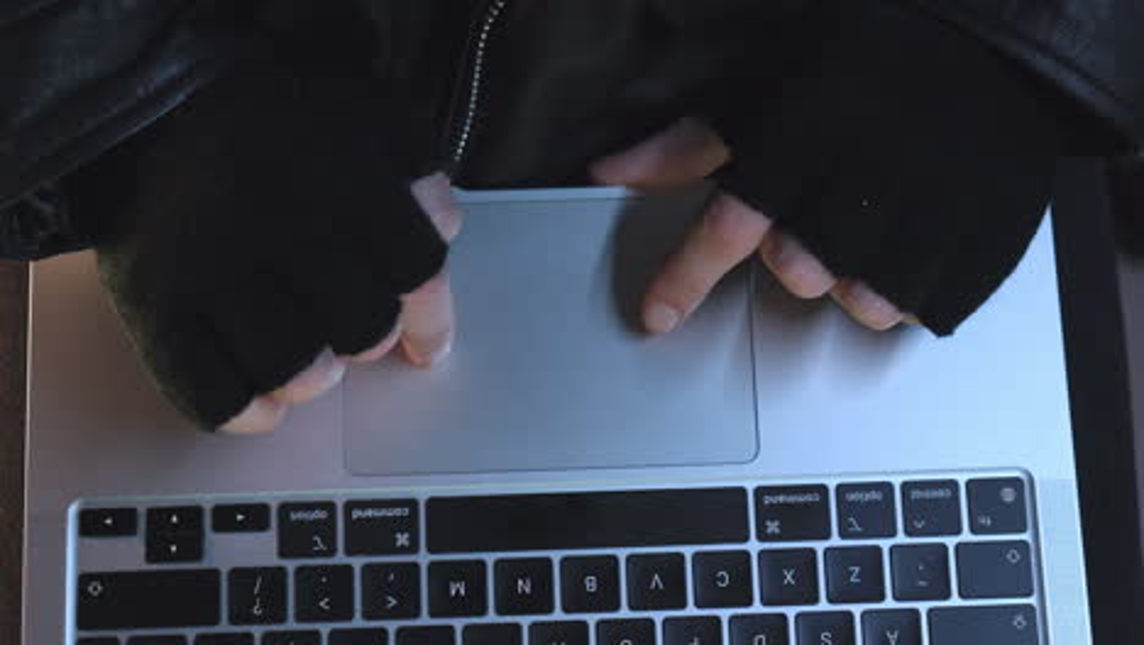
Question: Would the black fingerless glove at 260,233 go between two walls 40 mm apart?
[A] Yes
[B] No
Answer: B

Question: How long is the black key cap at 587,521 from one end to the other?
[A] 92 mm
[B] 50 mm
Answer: A

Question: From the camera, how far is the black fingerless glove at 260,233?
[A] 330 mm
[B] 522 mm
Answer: B

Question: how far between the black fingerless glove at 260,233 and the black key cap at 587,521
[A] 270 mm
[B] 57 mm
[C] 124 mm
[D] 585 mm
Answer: C

